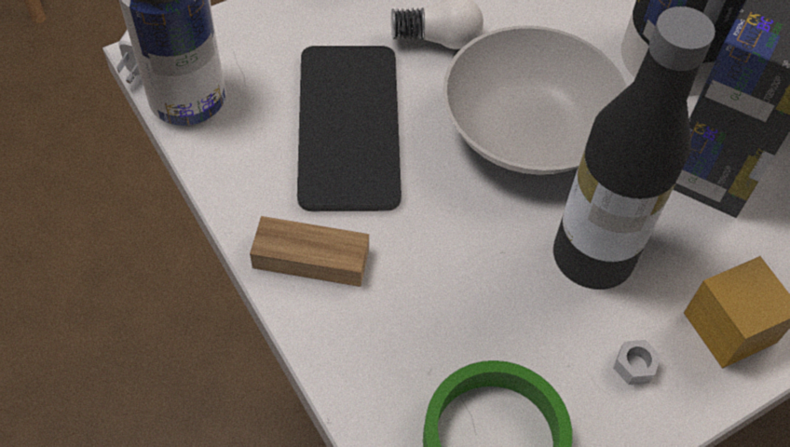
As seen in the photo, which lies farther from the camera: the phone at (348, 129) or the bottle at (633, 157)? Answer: the phone
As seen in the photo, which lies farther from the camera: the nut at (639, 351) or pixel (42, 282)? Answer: pixel (42, 282)
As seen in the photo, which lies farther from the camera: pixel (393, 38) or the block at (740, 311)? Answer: pixel (393, 38)
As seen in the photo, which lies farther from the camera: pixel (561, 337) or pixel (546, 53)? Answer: pixel (546, 53)
